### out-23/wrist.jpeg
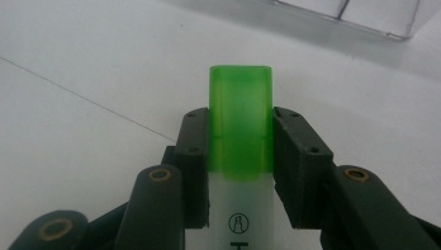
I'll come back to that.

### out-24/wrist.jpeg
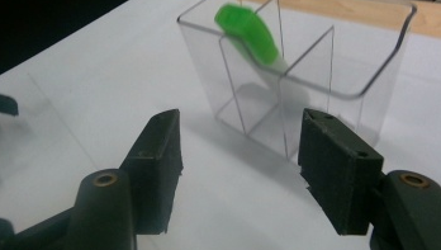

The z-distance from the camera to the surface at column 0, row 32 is seventy-one centimetres.
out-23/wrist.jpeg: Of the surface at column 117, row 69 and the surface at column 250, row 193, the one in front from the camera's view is the surface at column 250, row 193.
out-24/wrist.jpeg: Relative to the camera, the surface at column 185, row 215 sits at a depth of twenty centimetres.
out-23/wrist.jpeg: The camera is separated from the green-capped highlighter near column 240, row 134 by nine centimetres.
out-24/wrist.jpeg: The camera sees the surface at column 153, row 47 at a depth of thirty-seven centimetres.
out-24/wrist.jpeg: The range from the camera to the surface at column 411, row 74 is twenty-four centimetres.
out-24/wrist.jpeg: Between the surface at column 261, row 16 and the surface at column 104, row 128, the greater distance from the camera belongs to the surface at column 104, row 128.
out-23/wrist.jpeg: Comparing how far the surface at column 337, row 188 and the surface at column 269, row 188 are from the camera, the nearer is the surface at column 337, row 188.
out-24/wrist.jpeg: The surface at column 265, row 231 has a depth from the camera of eighteen centimetres.
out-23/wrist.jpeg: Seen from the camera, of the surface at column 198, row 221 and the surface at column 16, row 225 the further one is the surface at column 16, row 225.
